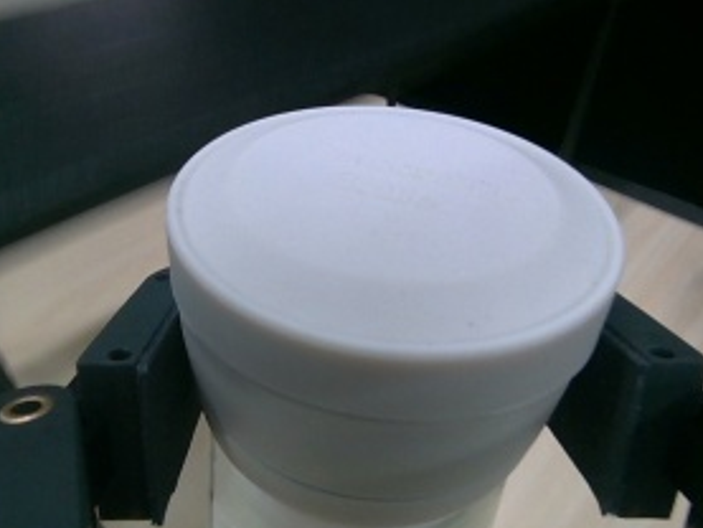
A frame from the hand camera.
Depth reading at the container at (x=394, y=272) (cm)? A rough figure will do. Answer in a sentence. From the lens, the container at (x=394, y=272) is about 6 cm away.
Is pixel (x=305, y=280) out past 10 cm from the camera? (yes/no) No
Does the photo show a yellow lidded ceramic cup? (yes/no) No
